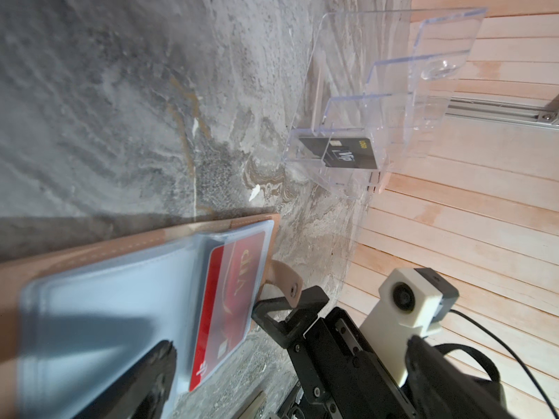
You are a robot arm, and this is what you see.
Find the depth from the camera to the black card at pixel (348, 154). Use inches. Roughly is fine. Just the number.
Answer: 8
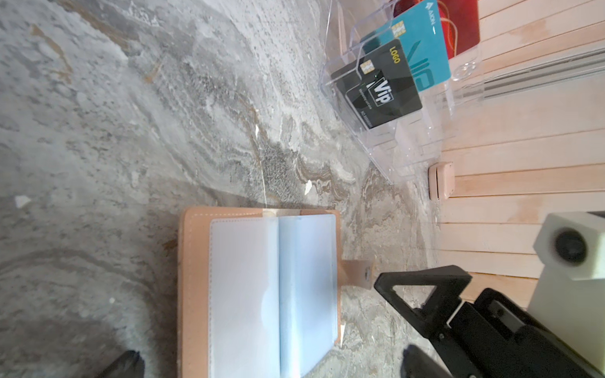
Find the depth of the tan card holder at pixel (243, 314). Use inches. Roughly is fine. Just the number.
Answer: 5
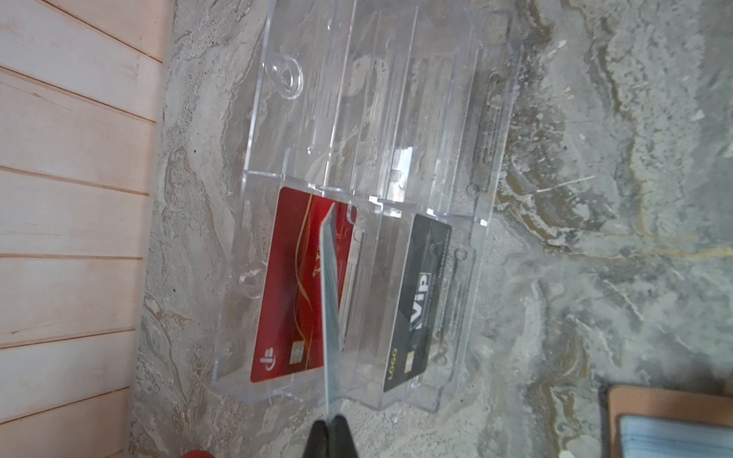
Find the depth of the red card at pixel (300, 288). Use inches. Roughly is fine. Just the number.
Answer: 6
